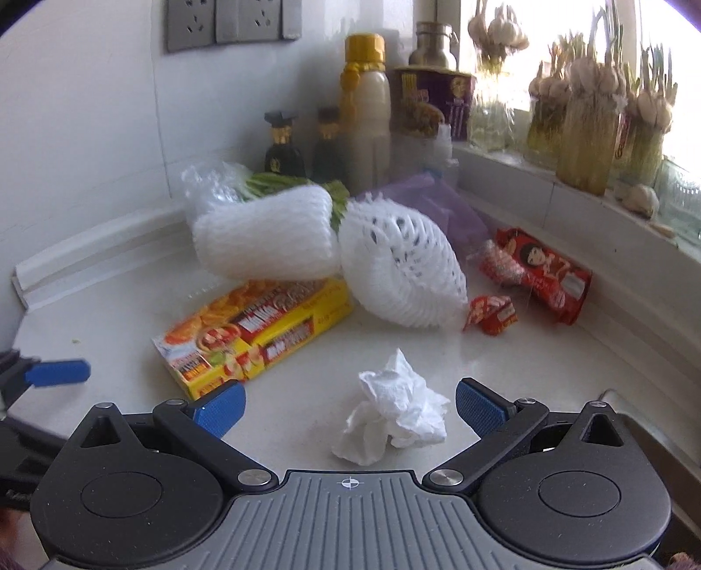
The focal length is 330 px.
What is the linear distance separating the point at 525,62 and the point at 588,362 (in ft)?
1.163

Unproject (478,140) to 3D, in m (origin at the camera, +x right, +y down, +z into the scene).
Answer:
(0.163, -0.216, 0.367)

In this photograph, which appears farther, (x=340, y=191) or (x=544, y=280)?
(x=340, y=191)

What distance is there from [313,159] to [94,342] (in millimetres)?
335

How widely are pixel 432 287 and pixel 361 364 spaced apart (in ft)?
0.245

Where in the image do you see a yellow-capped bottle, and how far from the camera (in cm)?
[366, 105], 34.9 cm

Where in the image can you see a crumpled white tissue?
[394,406]

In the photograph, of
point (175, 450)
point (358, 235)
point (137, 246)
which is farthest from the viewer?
point (137, 246)

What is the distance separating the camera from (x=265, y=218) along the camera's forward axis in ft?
0.747

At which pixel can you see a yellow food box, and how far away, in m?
(254, 329), 0.222 m

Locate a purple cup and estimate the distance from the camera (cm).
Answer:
[432, 101], 36.8 cm

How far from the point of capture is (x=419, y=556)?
0.038 meters

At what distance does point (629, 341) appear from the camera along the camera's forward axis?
0.224 metres

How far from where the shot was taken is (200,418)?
0.283ft

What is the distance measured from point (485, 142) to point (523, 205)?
0.113 meters

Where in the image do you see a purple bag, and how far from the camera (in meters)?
(438, 202), 0.343 meters

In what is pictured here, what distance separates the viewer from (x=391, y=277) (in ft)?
0.721

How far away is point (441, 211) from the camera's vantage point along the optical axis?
0.336m

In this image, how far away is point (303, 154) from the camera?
0.391 meters

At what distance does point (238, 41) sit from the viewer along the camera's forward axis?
0.932 feet

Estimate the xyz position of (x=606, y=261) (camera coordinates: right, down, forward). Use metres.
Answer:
(0.244, -0.043, 0.244)

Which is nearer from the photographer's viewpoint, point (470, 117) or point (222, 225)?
point (222, 225)
